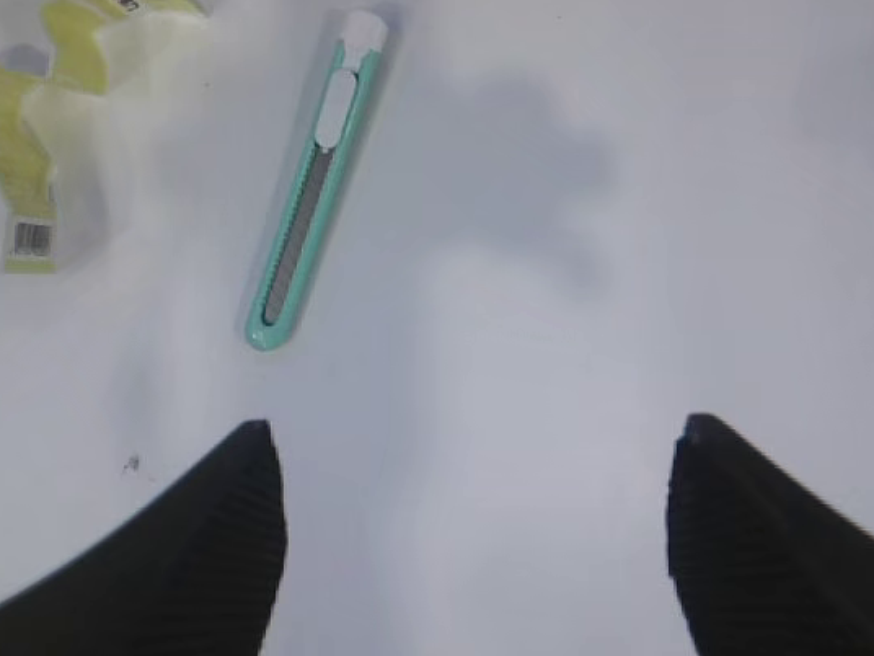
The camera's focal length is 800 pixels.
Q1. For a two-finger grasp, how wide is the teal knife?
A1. 0.6 inches

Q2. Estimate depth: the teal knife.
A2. 11.3 inches

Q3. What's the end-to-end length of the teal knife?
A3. 5.0 inches

